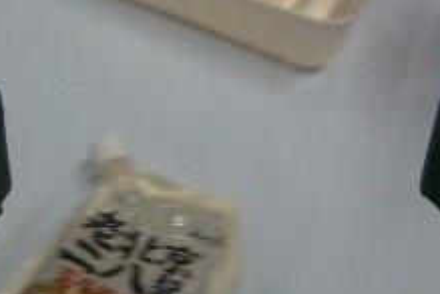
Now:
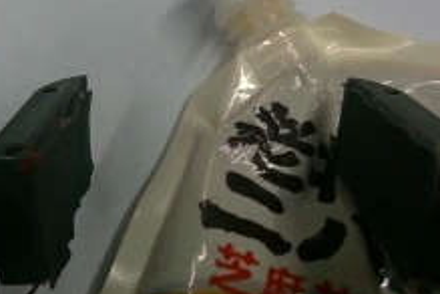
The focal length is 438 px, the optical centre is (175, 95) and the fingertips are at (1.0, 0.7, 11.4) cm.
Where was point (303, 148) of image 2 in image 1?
[119, 233]
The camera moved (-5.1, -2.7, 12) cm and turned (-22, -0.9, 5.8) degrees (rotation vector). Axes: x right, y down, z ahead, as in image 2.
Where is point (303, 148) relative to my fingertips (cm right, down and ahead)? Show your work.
In image 1: (119, 233)
Lens distortion: small
Without the rotation = (119, 233) rotated by (22, 0.9, -5.8) degrees = (134, 65)
Shift in x = 134 - 303 = -169 px
Pixels from centre = 134 - 175 = -41 px
Depth = (focal length × move right - pixels from centre × move ahead) / shift = (438 × (-5.1) - (-41) × 12) / (-169) = (-2233.8 - (-492)) / (-169) = -1741.8 / (-169) = 10.3 cm
Right of the camera = (x - centre x) × depth / focal length = (303 - 175) × 10.3 / 438 = 3.0 cm
Down from the camera = (y - centre y) × depth / focal length = (148 - 95) × 10.3 / 438 = 1.2 cm
From the fingertips = (right, down, depth) - fingertips = (3.0, 1.2, 10.3) - (1.0, 0.7, 11.4) = (2.0, 0.5, -1.1) cm
Between the fingers? maybe
